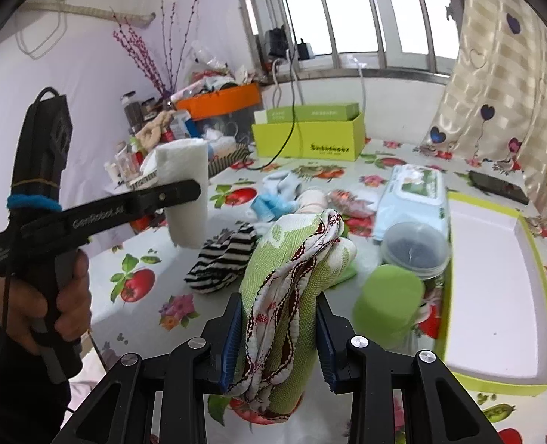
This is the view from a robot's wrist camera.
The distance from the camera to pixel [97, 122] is 784mm.
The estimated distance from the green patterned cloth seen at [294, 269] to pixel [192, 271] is 205mm.
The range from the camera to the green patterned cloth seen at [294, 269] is 104mm.
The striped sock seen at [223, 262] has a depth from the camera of 217mm.
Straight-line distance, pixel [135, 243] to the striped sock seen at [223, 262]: 279mm.
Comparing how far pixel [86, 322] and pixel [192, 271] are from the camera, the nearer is pixel [86, 322].
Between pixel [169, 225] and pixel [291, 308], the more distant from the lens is pixel [169, 225].
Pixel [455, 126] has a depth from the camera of 406mm.
